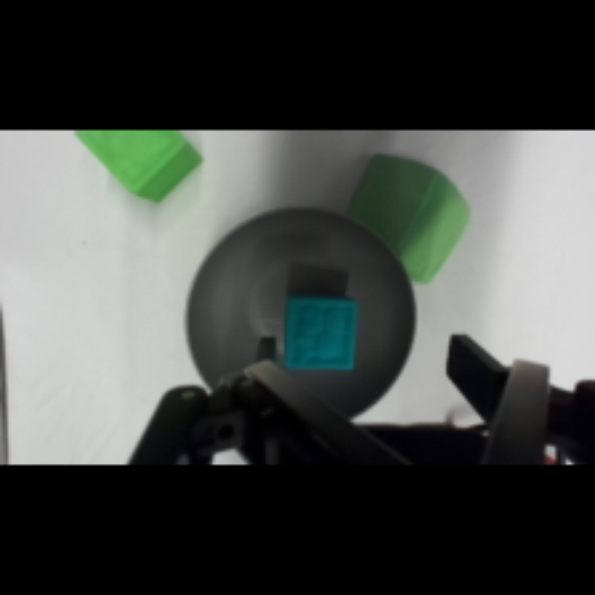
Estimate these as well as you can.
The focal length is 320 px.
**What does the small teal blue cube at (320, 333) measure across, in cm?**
5.4 centimetres.

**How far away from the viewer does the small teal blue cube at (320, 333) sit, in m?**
0.249 metres.

